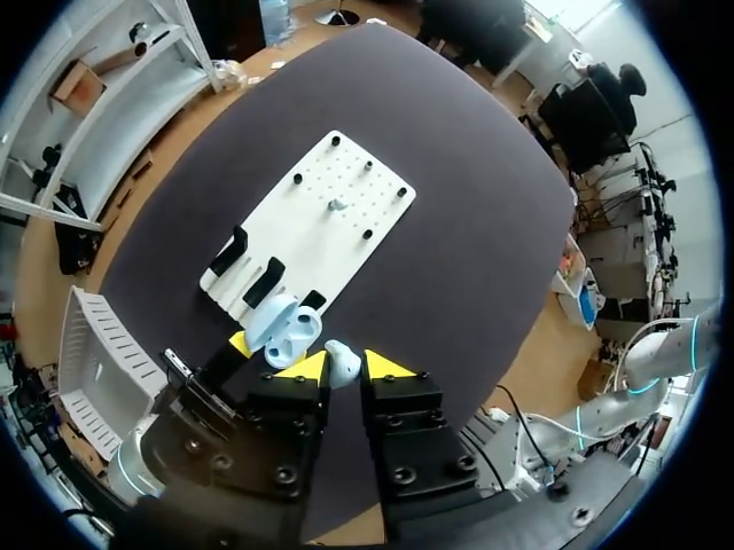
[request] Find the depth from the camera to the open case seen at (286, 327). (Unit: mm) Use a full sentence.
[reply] Along the camera's viewing axis, the open case seen at (286, 327) is 159 millimeters out.
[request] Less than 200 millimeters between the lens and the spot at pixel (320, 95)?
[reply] No.
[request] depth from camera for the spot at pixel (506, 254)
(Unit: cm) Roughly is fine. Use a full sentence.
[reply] Relative to the camera, the spot at pixel (506, 254) sits at a depth of 36 centimeters.
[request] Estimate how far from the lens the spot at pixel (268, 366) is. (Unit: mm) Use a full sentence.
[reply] The distance between the lens and the spot at pixel (268, 366) is 300 millimeters.
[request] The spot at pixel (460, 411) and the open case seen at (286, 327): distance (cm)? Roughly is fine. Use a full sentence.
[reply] Taking depth into account, the spot at pixel (460, 411) and the open case seen at (286, 327) are 36 centimeters apart.
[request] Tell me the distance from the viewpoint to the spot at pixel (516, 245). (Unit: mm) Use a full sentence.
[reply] In this image, the depth of the spot at pixel (516, 245) is roughly 366 millimeters.
